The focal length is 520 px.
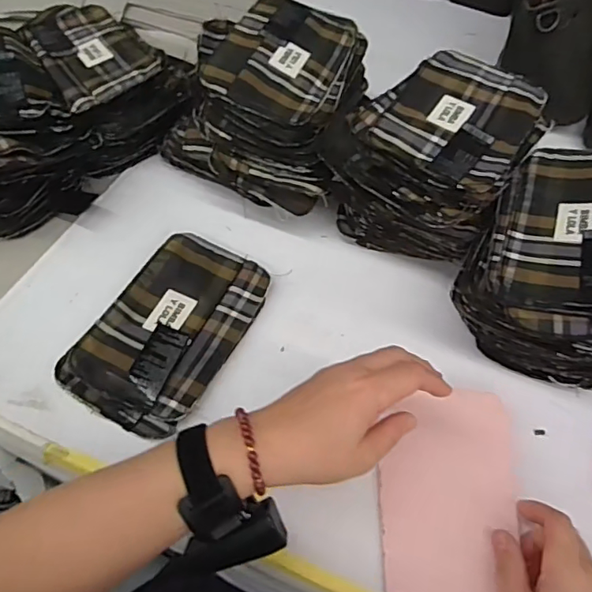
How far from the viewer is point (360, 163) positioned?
0.49 metres

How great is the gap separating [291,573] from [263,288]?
0.27 metres

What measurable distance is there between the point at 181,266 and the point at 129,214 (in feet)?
0.35

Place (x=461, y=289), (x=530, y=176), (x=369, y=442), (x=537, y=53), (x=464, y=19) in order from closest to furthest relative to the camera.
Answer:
1. (x=369, y=442)
2. (x=461, y=289)
3. (x=530, y=176)
4. (x=537, y=53)
5. (x=464, y=19)

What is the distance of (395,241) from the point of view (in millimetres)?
567

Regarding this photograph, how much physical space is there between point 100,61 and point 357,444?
21.77 inches

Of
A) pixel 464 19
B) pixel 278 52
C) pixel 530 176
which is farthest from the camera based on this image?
pixel 464 19

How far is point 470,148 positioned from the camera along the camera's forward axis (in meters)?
0.50

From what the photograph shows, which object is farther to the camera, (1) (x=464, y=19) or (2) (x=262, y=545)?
(1) (x=464, y=19)

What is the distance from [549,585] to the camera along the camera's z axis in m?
0.36

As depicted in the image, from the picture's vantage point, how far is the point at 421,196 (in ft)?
1.56

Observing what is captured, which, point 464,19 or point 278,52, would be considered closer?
point 278,52

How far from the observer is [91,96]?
582 mm

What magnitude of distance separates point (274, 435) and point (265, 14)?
49.8 centimetres

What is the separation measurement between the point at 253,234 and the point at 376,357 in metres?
0.28

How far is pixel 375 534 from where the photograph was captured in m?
0.43

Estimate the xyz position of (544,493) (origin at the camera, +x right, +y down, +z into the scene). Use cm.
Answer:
(22.1, 17.6, 46.6)

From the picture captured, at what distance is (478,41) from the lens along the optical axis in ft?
2.77

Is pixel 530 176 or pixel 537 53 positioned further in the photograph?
pixel 537 53

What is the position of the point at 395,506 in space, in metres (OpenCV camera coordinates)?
(0.085, 0.179, 0.445)

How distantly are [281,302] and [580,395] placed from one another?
30.5 centimetres

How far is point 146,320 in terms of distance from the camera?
0.52 meters

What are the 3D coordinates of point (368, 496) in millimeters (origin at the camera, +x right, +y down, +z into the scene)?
(62, 172, 450)
